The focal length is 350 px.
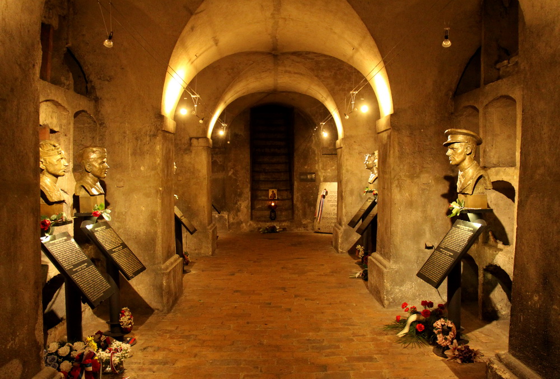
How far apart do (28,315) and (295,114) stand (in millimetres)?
12537

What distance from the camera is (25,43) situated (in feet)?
7.47

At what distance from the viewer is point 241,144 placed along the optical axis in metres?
13.8

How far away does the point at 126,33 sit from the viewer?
194 inches

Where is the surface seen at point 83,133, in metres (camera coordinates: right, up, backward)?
(-3.02, 0.86, -5.30)

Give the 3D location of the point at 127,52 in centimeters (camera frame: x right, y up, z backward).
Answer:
(-222, 200, -504)

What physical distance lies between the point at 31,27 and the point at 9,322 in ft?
6.32

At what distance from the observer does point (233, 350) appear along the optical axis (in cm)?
423

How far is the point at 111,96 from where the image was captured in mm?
5164

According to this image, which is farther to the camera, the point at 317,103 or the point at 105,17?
the point at 317,103

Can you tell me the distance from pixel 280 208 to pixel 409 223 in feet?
29.7

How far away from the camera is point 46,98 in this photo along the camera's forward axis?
4.27m

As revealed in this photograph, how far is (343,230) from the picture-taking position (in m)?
9.48

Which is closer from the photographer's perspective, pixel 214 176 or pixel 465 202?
pixel 465 202

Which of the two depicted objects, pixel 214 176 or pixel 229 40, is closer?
pixel 229 40

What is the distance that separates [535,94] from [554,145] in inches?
15.8

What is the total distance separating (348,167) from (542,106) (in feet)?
22.7

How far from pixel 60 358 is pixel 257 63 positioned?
7.03 metres

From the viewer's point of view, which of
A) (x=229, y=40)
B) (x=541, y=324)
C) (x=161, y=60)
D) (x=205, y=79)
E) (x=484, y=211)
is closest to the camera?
(x=541, y=324)

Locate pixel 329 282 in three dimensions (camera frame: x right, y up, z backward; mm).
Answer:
(992, -1882, -6984)

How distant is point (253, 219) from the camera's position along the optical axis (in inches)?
554

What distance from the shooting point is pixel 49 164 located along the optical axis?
3688 mm

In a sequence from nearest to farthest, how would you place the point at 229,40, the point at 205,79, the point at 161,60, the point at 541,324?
the point at 541,324, the point at 161,60, the point at 229,40, the point at 205,79
